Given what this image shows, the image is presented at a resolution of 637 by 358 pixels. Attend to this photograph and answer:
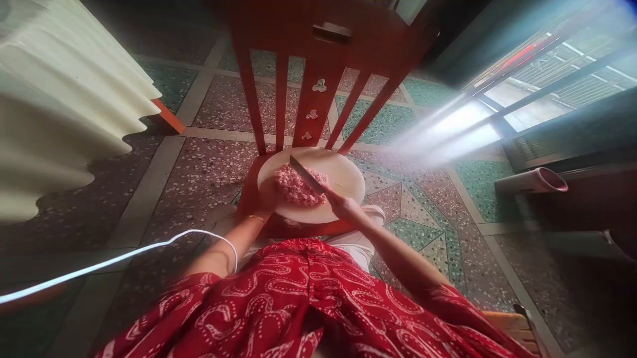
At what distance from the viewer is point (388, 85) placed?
42.2 cm

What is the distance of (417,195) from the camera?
4.077 feet

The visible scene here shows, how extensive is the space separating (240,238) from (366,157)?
117.5 centimetres

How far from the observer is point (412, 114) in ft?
6.04

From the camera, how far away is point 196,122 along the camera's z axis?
1.07m

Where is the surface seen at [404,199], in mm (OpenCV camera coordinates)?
(648, 223, 1187)

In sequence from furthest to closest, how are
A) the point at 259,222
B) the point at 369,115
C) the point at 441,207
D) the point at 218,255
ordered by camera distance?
the point at 441,207 → the point at 369,115 → the point at 259,222 → the point at 218,255

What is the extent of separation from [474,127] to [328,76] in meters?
2.86

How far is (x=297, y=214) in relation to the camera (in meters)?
0.48

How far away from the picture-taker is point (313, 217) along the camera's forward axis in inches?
19.37

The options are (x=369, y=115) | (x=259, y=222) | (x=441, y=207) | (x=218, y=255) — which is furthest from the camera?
(x=441, y=207)

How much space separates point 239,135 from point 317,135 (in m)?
0.77

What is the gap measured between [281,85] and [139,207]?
3.357 feet

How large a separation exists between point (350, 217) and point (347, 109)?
1.393 ft

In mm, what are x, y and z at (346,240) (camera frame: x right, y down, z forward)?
(97, 294, 551)

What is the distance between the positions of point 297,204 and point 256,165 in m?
0.24

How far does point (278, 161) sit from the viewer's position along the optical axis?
0.55 metres

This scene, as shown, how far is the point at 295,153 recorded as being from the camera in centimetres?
59.1

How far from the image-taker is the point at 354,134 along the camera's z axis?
1.809 ft

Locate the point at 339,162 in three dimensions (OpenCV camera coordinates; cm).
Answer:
(8.3, -7.8, 61.0)

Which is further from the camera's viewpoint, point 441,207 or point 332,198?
point 441,207

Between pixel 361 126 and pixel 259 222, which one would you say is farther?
pixel 361 126
